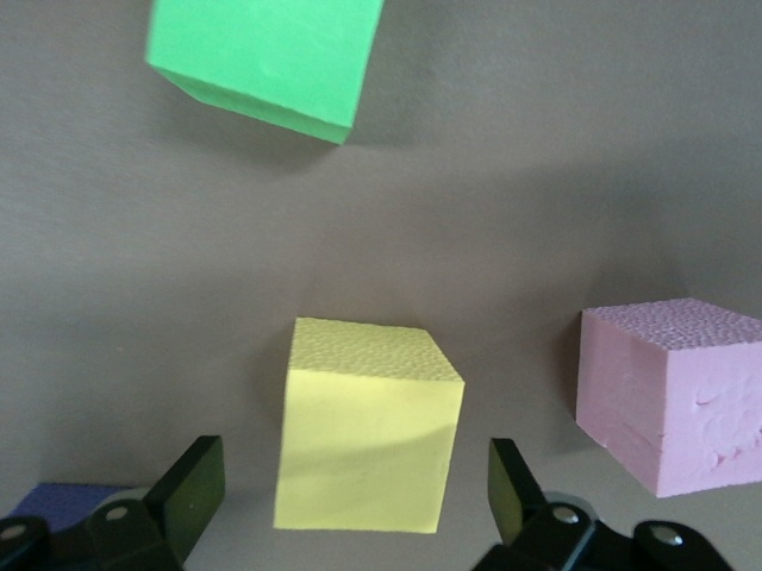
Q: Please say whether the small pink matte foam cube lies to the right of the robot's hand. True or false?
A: True
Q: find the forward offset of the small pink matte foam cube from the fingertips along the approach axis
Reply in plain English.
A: 1.2cm forward.
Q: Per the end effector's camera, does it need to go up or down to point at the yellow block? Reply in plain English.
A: Up.
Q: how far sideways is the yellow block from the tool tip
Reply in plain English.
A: Approximately 0.7cm right.
